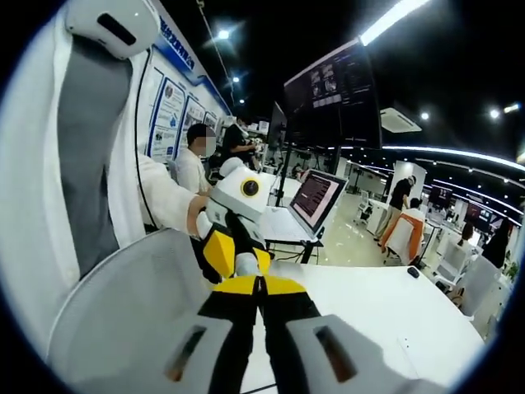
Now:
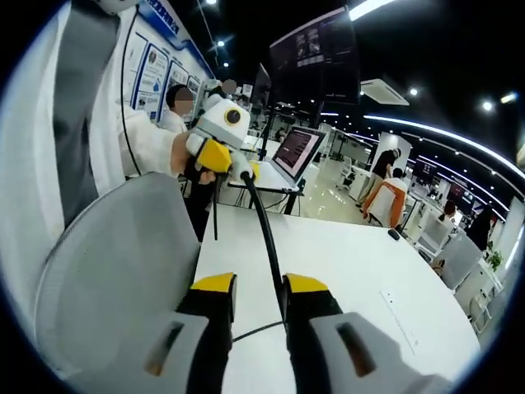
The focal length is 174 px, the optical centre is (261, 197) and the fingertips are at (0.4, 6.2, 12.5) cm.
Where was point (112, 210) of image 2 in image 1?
[127, 265]
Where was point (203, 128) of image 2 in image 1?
[217, 200]
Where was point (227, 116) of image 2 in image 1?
[243, 188]
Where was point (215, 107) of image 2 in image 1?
[231, 176]
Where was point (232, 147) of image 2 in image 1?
[249, 219]
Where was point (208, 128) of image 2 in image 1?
[223, 201]
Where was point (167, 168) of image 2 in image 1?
[184, 229]
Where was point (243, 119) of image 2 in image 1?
[261, 188]
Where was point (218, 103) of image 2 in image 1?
[234, 171]
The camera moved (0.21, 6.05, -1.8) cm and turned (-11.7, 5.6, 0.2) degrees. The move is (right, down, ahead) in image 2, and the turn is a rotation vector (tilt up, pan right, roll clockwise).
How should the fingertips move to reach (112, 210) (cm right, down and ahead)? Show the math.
Match in image 1: (127, 265)
Lens distortion: too large to triangulate
Depth by eye ≈ 19.6 cm
Right of the camera ≈ -23.3 cm
Down from the camera ≈ 2.1 cm
From the fingertips = (right, down, depth) - fingertips = (-23.3, 2.1, 19.6) - (0.4, 6.2, 12.5) = (-23.7, -4.1, 7.1) cm
Between the fingers? no
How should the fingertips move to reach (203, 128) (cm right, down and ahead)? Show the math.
Match in image 1: (217, 200)
Lens distortion: too large to triangulate
Depth by eye ≈ 23.2 cm
Right of the camera ≈ -8.6 cm
Down from the camera ≈ -10.0 cm
From the fingertips = (right, down, depth) - fingertips = (-8.6, -10.0, 23.2) - (0.4, 6.2, 12.5) = (-9.0, -16.2, 10.7) cm
Between the fingers? no
